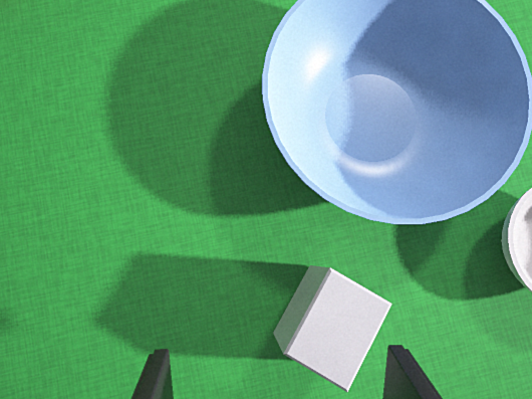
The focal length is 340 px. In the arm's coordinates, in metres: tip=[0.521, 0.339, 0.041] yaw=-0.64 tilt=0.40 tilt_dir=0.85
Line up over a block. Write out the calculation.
Block: at (330, 325)
Where the gripper would land: (261, 327)
Offset right in the image ≈ 0.031 m
Offset up in the image ≈ 0.009 m
Image right, in the arm's axes = (cos(yaw), sin(yaw)) = (cos(-0.64), sin(-0.64)) = (0.802, -0.597)
Image up, in the arm's axes = (-sin(yaw), cos(yaw)) = (0.597, 0.802)
Move = offset right × image right + offset up × image up = 0.031 × (0.802, -0.597) + 0.009 × (0.597, 0.802) = (0.030, -0.011) m
New position = tip + move = (0.521, 0.339) + (0.030, -0.011) = (0.551, 0.328) m
Distance to move = √(0.030² + (-0.011)²) = 0.032 m
Lined up to begin with (within 0.02 m)? 0.032 ≥ 0.02, so no
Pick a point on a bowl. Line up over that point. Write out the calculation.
Bowl: at (397, 94)
Where the gripper would land: (261, 327)
Offset right in the image ≈ 0.098 m
Offset up in the image ≈ 0.151 m
Image right, in the arm's axes = (cos(yaw), sin(yaw)) = (cos(-0.64), sin(-0.64)) = (0.802, -0.597)
Image up, in the arm's axes = (-sin(yaw), cos(yaw)) = (0.597, 0.802)
Move = offset right × image right + offset up × image up = 0.098 × (0.802, -0.597) + 0.151 × (0.597, 0.802) = (0.169, 0.063) m
New position = tip + move = (0.521, 0.339) + (0.169, 0.063) = (0.690, 0.402) m
Distance to move = √(0.169² + 0.063²) = 0.180 m
Lined up to begin with (within 0.02 m)? 0.180 ≥ 0.02, so no
